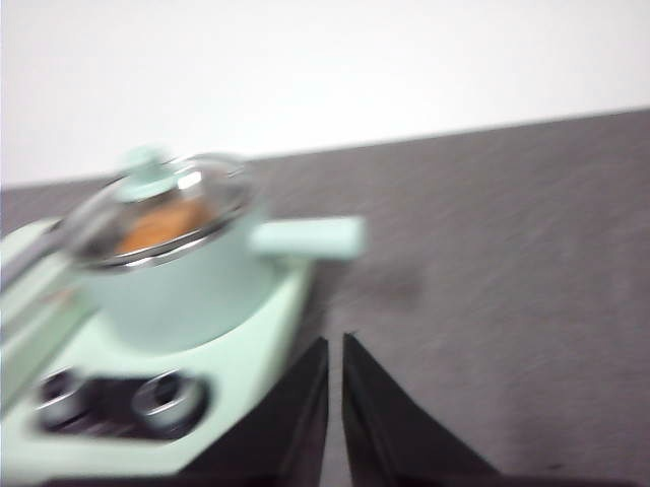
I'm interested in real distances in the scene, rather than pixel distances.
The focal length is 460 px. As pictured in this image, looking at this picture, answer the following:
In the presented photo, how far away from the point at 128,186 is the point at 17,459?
19.7cm

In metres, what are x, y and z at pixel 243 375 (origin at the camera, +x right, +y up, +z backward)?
(-0.062, -0.093, -0.318)

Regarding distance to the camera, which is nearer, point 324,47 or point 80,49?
point 324,47

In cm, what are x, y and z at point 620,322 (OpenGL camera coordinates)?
(22.8, -6.4, -36.5)

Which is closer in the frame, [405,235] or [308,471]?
[308,471]

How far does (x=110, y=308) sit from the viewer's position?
33.5 cm

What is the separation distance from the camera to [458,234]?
0.502m

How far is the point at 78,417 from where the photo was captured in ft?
1.021

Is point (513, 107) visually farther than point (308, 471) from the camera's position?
Yes

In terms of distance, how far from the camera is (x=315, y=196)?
637 mm

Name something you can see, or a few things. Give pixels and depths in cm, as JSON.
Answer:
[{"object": "orange-brown potato", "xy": [164, 226], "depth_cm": 35.0}, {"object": "lid", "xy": [153, 198], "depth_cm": 34.6}, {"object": "steamer", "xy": [174, 289], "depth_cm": 32.2}]

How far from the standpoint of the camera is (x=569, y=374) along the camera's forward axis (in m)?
0.335

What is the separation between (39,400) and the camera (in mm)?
310

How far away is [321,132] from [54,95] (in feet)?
1.525

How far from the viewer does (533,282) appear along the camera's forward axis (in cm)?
41.9

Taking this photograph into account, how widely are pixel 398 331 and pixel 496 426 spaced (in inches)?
4.46

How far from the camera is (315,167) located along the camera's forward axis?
2.341ft

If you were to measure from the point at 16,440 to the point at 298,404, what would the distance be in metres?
0.320
